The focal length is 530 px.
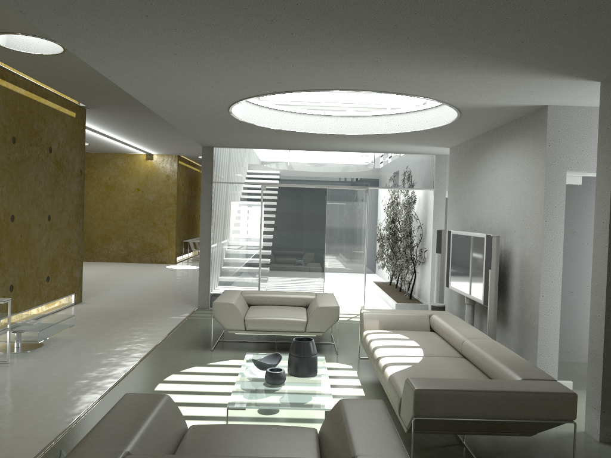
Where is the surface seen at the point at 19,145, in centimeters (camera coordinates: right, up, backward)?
(-372, 108, -689)

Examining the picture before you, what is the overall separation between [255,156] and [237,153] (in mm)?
302

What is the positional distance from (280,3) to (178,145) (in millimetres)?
11324

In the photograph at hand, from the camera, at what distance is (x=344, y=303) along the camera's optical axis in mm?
8865

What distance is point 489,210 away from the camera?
6.29m

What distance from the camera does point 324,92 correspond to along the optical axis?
5.83 m

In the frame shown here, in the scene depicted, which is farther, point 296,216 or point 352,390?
point 296,216

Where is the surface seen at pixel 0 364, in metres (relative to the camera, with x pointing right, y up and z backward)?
(-3.10, -1.37, -5.38)

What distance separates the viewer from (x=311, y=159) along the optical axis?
884 centimetres

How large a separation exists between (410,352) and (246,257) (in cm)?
463

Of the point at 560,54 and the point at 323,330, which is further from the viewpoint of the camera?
the point at 323,330

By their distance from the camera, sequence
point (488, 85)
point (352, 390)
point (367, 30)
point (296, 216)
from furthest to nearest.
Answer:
1. point (296, 216)
2. point (352, 390)
3. point (488, 85)
4. point (367, 30)

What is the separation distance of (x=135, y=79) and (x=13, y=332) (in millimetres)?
3455

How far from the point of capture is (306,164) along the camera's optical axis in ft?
29.0

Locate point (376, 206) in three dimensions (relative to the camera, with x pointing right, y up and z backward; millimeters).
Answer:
(2005, 634, -15001)

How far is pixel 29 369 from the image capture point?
524cm

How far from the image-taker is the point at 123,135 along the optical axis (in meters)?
12.1

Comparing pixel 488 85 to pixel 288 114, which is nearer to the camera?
pixel 488 85

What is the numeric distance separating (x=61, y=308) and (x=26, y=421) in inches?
184

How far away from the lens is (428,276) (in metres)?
9.11

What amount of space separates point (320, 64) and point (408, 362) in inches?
96.8

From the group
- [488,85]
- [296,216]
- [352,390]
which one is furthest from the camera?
[296,216]

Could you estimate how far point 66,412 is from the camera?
4157mm
